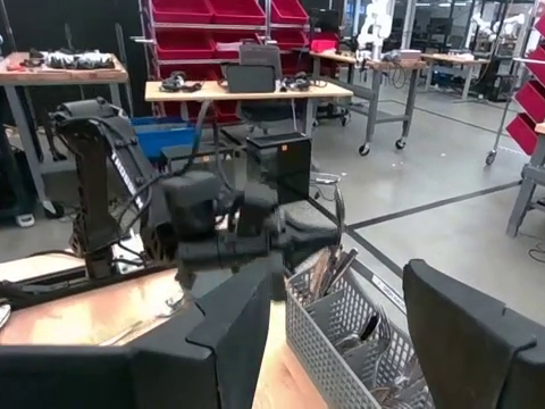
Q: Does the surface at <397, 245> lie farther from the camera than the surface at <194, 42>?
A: no
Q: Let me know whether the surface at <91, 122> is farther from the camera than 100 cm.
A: no
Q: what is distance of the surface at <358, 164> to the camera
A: 369 cm
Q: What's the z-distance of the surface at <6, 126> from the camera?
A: 237 cm
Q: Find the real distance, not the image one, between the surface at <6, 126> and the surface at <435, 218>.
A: 297 cm
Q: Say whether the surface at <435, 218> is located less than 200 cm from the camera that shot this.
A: no
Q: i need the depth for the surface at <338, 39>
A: 444 cm
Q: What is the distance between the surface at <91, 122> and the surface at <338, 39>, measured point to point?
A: 447 cm
